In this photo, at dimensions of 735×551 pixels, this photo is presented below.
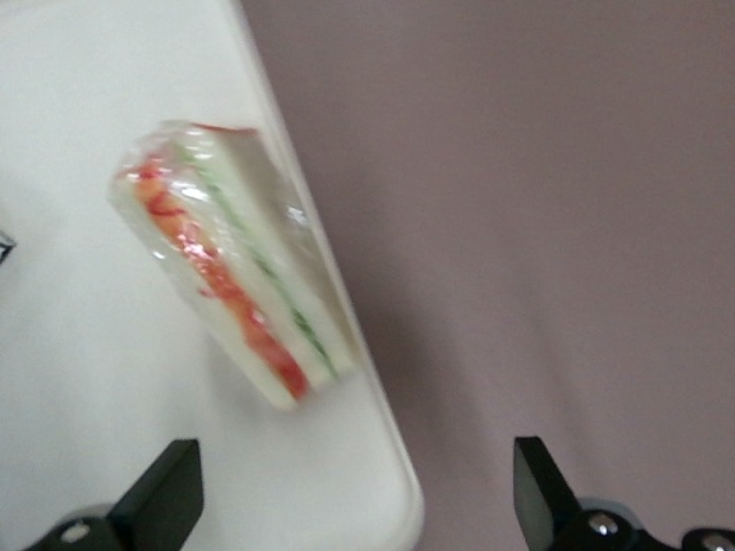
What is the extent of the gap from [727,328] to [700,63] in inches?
6.18

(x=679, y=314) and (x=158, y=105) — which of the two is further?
(x=158, y=105)

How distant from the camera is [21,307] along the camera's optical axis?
30.9 centimetres

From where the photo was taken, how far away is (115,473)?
296 mm

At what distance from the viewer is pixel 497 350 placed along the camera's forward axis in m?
0.293

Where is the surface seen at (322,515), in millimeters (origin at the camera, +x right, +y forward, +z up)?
(-23, 287, -126)

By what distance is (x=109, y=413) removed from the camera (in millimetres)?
299

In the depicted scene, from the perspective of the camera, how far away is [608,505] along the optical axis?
278 millimetres

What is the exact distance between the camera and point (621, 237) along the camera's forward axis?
29.6cm

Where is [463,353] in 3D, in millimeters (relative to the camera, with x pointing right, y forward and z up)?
(53, 294, -43)

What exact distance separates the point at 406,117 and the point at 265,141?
8.3 centimetres

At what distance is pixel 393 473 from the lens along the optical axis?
28.8cm

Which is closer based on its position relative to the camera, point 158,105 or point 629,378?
point 629,378

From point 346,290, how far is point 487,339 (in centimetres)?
8.2

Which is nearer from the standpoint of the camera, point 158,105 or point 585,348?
point 585,348

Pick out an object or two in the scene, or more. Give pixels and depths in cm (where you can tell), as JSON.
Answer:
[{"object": "clear-wrapped sandwich", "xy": [236, 279]}, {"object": "cream tray", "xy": [70, 91], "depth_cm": 32.3}]

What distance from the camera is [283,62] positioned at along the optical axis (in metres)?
0.318

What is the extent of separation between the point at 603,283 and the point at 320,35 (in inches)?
8.67
